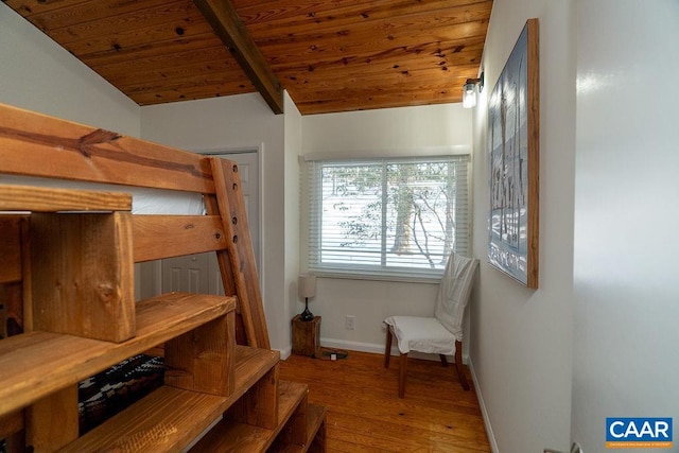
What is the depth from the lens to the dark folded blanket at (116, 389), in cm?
83.3
